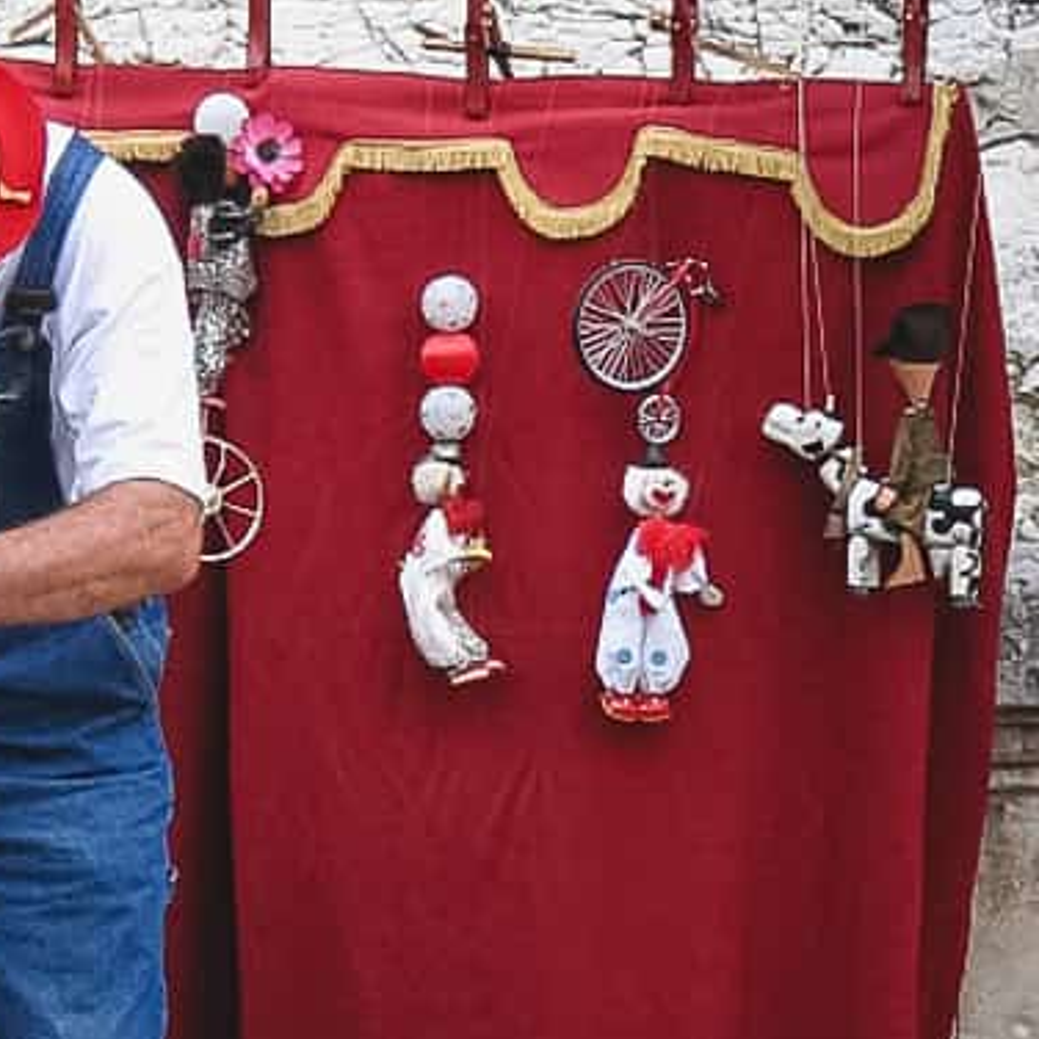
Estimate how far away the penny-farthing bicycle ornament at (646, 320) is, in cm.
941.7
